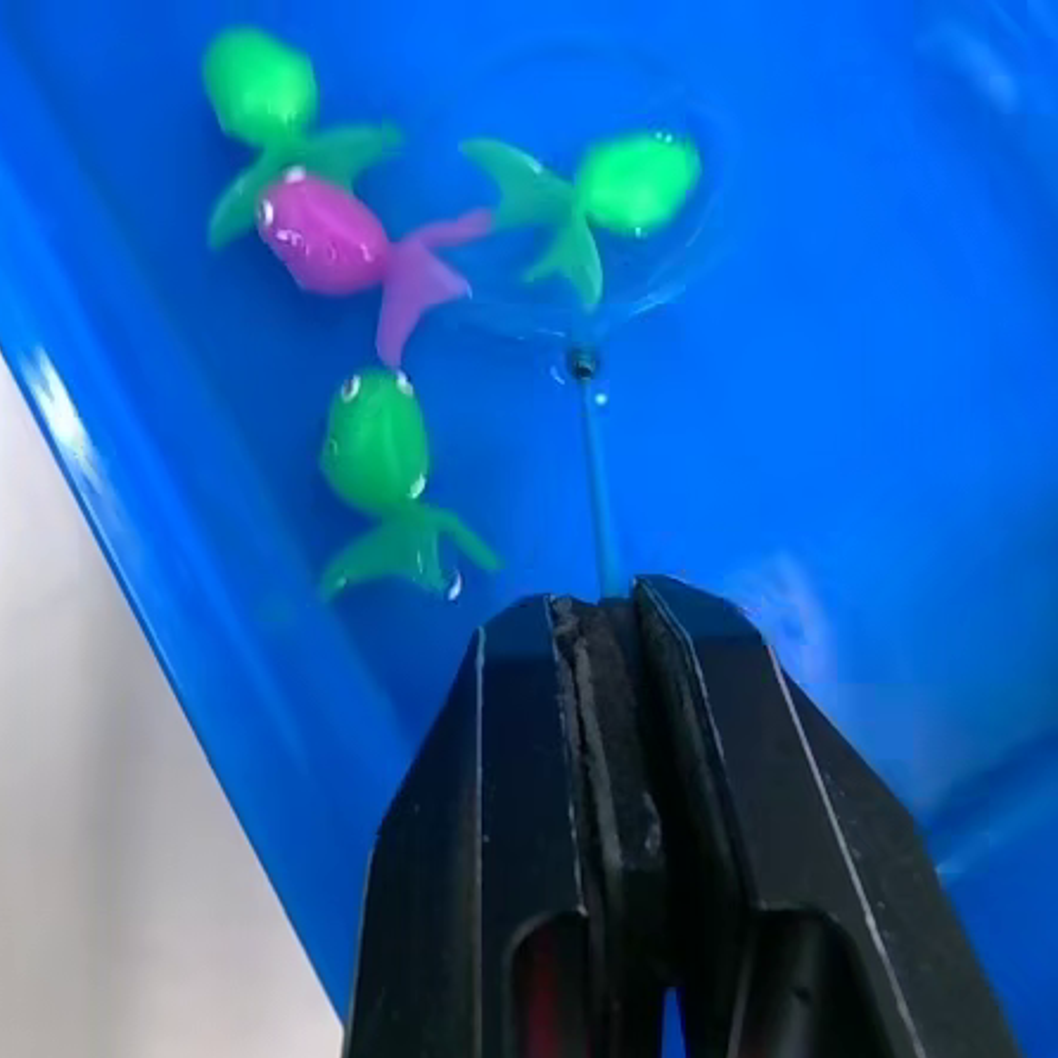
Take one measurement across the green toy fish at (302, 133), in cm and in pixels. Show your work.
Physical span ~ 2.8 cm
Edge pixels: (231, 137), (397, 130)
Span in the image = sqrt((397 - 231)**2 + (137 - 130)**2) = 166 px
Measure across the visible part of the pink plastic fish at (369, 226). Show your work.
Physical span ~ 3.0 cm
Edge pixels: (315, 176), (451, 301)
Span in the image = sqrt((451 - 315)**2 + (301 - 176)**2) = 185 px
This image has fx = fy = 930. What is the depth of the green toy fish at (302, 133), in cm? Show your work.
Depth = focal length * physical span / span in the image = 930 * 2.8 / 166 = 15.7 cm
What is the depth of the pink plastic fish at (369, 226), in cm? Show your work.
Depth = focal length * physical span / span in the image = 930 * 3.0 / 185 = 15.1 cm
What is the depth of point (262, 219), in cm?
15.2
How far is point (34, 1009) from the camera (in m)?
0.153
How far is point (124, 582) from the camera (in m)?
0.105
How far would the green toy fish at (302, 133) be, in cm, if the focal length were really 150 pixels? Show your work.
Depth = focal length * physical span / span in the image = 150 * 2.8 / 166 = 2.5 cm
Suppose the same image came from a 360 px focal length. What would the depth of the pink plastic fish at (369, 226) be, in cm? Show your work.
Depth = focal length * physical span / span in the image = 360 * 3.0 / 185 = 5.8 cm
